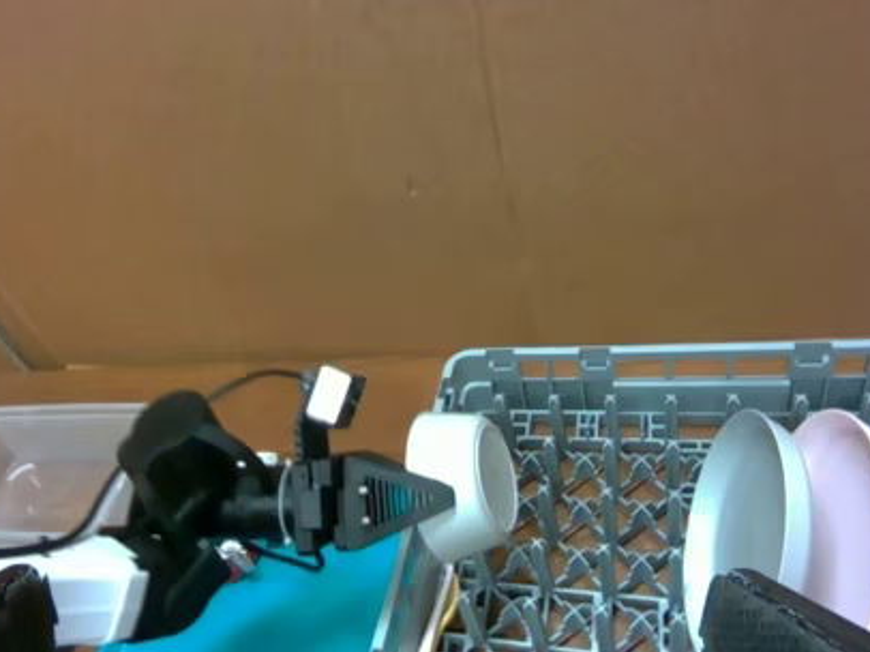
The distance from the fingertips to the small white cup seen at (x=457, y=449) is 41.4 cm.
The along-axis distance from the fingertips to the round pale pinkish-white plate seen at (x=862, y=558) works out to 26.0 cm.
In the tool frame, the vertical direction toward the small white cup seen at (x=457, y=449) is down.
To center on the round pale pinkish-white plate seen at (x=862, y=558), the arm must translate right.
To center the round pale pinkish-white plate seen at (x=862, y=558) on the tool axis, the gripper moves 29.3 cm to the right and 21.9 cm down.
